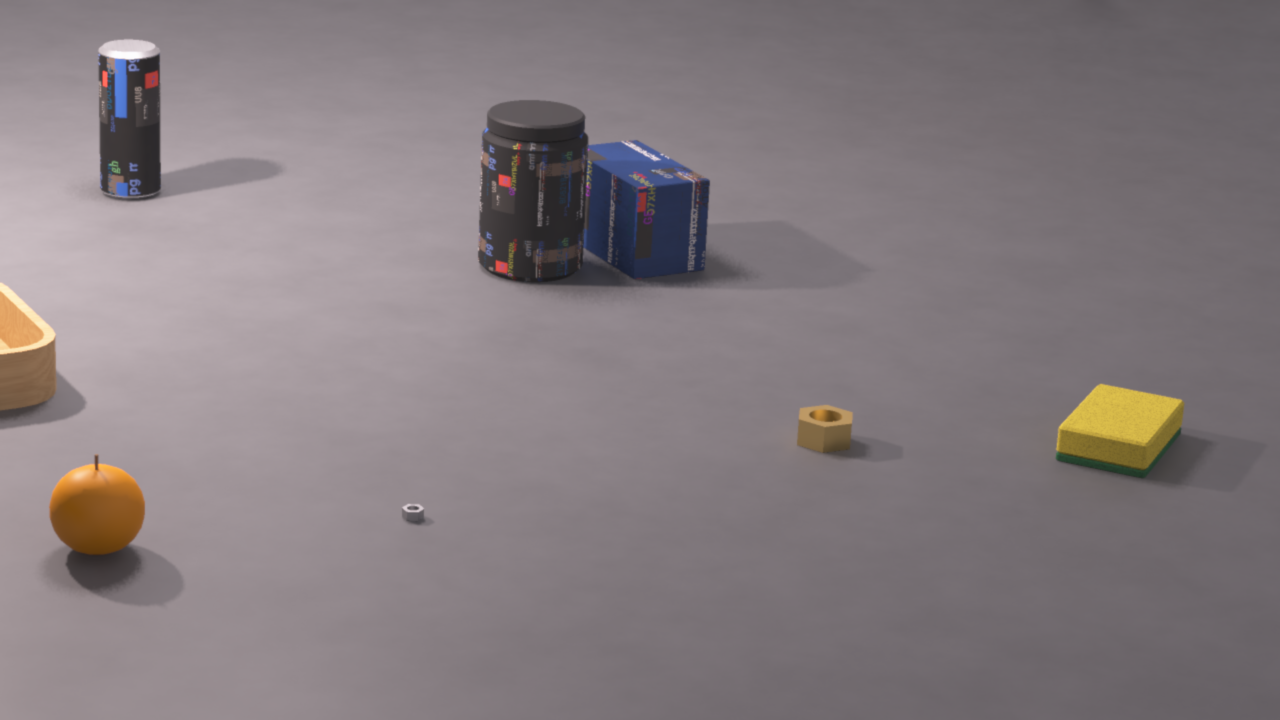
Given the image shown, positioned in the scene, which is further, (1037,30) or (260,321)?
(1037,30)

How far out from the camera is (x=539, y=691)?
1.749 m

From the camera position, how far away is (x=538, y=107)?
2.451 m

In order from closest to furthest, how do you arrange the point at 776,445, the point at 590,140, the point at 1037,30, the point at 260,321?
the point at 776,445
the point at 260,321
the point at 590,140
the point at 1037,30

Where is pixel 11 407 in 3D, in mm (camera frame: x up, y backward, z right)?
(-34, -2126, -453)

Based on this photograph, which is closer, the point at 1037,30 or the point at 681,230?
the point at 681,230

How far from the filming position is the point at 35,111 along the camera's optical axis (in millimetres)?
2850

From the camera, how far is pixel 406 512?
77.65 inches

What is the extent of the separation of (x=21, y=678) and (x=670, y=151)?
1230 mm

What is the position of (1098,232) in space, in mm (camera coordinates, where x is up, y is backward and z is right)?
(115, -2657, 413)

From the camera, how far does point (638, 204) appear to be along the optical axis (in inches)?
96.22

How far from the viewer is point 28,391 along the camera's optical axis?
6.987 feet

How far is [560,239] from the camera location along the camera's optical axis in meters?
2.436

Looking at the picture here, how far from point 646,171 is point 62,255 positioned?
1.613 feet

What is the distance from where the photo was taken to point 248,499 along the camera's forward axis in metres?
1.995

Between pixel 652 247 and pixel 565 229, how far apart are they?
0.079 meters

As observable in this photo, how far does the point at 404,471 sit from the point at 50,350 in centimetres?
28.9
